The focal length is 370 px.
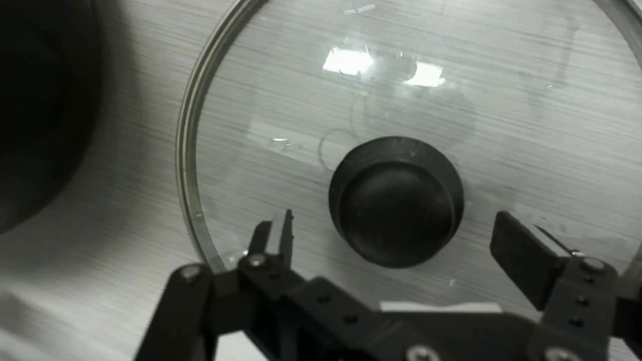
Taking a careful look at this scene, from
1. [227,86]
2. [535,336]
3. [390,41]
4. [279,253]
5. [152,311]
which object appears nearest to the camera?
[535,336]

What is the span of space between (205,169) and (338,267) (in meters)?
0.098

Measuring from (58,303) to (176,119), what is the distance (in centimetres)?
17.6

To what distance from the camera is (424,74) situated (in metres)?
0.181

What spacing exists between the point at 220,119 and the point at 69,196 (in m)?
0.126

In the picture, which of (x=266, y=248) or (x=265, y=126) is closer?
(x=266, y=248)

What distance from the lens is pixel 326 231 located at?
0.697 feet

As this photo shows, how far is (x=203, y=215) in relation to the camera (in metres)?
0.228

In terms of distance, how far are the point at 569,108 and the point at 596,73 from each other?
0.017m

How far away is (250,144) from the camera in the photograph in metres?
0.210

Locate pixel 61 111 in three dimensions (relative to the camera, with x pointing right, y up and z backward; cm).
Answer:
(-13.0, 3.5, -18.4)

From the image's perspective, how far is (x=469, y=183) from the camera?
0.188 m

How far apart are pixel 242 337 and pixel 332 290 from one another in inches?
6.82

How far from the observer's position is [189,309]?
0.310 ft

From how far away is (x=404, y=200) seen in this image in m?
0.143

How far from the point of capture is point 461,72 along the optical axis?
17.7 centimetres

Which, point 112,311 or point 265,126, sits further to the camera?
point 112,311

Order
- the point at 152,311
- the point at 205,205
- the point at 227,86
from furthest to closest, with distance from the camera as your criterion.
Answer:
1. the point at 152,311
2. the point at 205,205
3. the point at 227,86

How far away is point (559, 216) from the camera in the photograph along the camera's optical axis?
0.182 m

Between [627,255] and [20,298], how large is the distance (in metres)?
0.394

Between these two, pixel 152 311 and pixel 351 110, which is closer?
pixel 351 110

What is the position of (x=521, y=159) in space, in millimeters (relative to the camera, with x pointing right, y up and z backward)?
(98, 11, -180)

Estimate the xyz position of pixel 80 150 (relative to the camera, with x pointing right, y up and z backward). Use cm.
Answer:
(-13.8, 1.8, -21.1)
